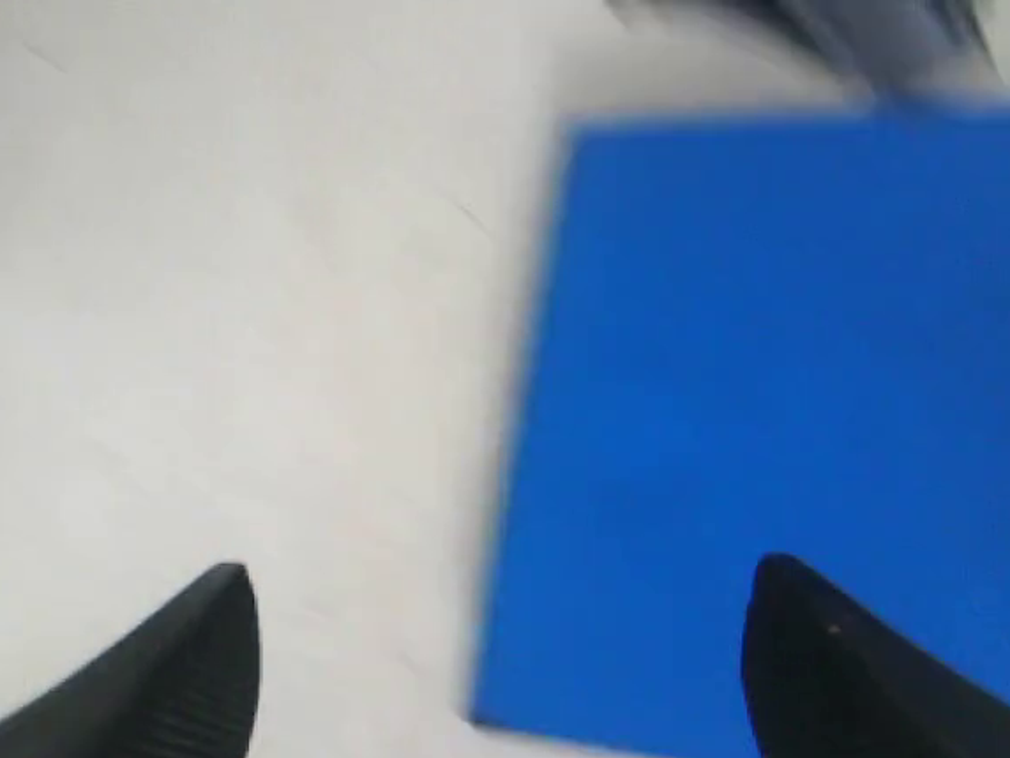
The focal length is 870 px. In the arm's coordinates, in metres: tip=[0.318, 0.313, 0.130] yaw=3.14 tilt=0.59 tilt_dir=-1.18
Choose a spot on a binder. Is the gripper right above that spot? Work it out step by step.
Binder: pixel (786, 391)
Going straight down, the gripper lands at: (601, 585)
Offset right in the image ~ 0.051 m
Offset up in the image ~ 0.054 m
Image right, in the arm's axes = (cos(yaw), sin(yaw)) = (cos(3.14), sin(3.14)) = (-1.000, 0.002)
Image up, in the arm's axes = (-sin(yaw), cos(yaw)) = (-0.002, -1.000)
Move = offset right * image right + offset up * image up = 0.051 * (-1.000, 0.002) + 0.054 * (-0.002, -1.000) = (-0.051, -0.054) m
Target = tip + move = (0.318, 0.313) + (-0.051, -0.054) = (0.267, 0.259) m
Length of the move = sqrt((-0.051)**2 + (-0.054)**2) = 0.074 m
Lined up (within 0.02 m)? 0.074 >= 0.02, so no
